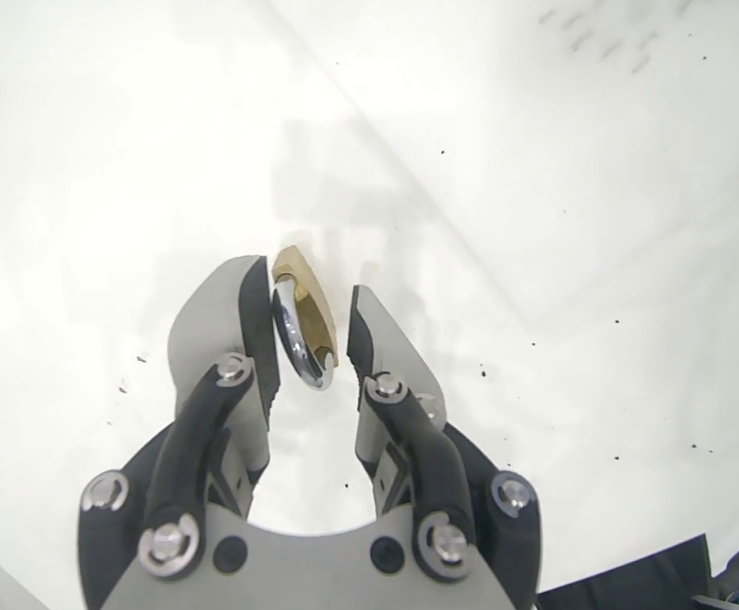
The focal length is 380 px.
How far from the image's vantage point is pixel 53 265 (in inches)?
6.01

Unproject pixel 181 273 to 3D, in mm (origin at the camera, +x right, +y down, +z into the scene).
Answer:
(-84, -14, 158)

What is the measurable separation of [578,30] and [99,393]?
10.32 inches

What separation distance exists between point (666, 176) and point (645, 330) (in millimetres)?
68

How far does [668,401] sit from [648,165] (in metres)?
0.119

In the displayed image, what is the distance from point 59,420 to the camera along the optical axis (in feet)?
0.603

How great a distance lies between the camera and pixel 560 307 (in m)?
0.174

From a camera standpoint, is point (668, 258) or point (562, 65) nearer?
point (562, 65)

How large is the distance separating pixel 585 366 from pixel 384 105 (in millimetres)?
148

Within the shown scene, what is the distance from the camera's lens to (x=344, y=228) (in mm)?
155

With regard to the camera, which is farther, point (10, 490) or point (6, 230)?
point (10, 490)

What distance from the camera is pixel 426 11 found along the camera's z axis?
127 millimetres

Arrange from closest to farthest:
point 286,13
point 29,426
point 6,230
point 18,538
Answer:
point 286,13, point 6,230, point 29,426, point 18,538

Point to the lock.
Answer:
(319,322)

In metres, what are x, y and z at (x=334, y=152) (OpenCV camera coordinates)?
(-0.013, -0.059, 0.143)

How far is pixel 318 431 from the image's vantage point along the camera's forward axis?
0.193 meters

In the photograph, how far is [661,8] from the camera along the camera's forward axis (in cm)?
13.0

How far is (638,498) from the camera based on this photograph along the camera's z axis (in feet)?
0.729
